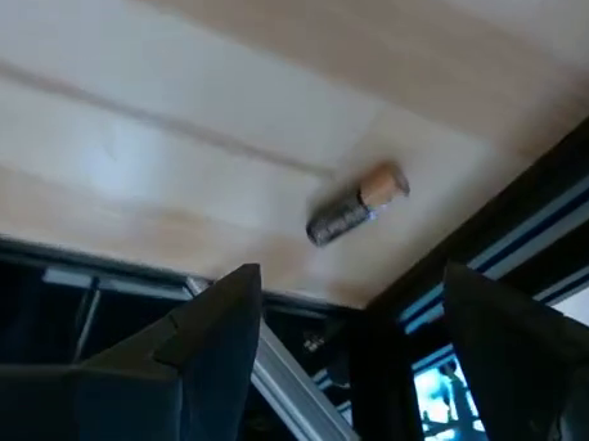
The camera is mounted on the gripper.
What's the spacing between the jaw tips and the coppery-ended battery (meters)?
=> 0.079
